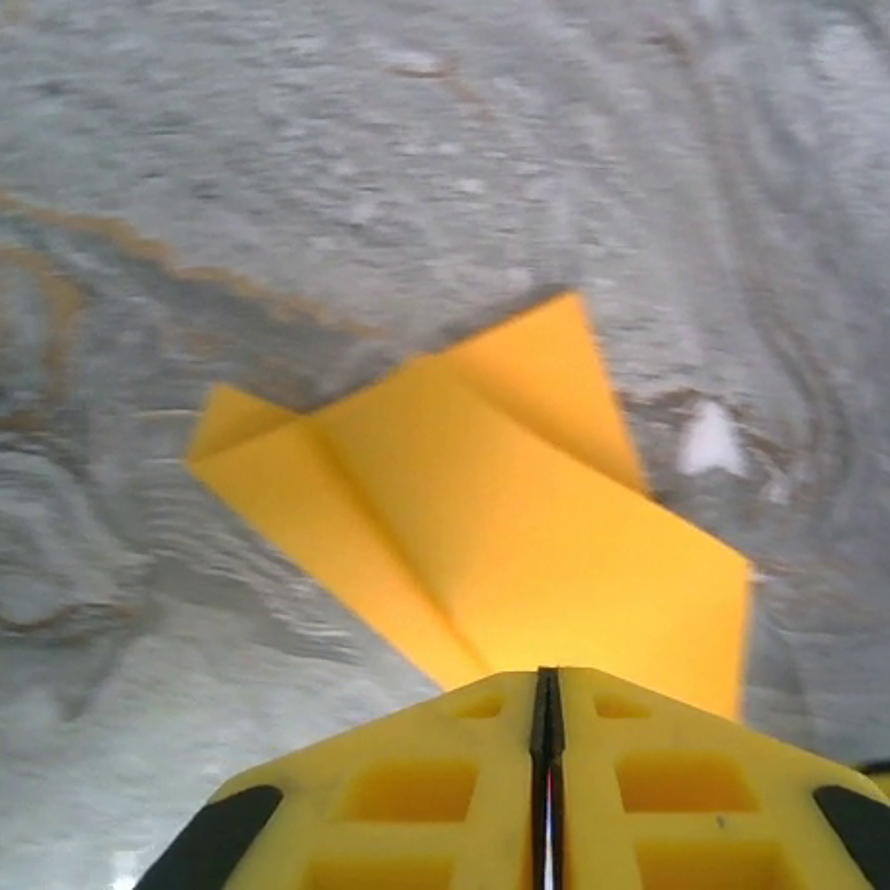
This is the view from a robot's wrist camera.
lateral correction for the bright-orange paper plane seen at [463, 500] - Left
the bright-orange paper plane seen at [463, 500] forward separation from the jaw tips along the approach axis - 2.0 inches
